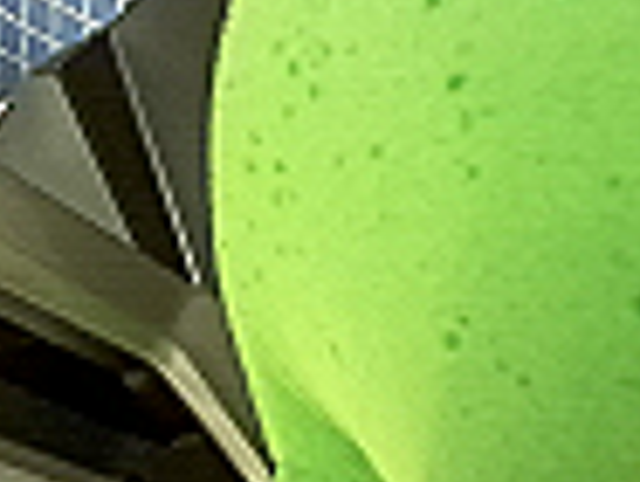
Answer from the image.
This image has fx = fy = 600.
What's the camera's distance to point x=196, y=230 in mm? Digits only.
398
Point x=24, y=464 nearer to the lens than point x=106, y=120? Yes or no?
Yes
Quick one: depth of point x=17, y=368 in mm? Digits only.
195
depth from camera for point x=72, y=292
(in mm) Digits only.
186
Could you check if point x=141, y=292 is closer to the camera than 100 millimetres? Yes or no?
No
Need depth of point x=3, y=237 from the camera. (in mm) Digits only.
177
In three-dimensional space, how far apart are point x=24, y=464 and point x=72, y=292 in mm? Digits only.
54
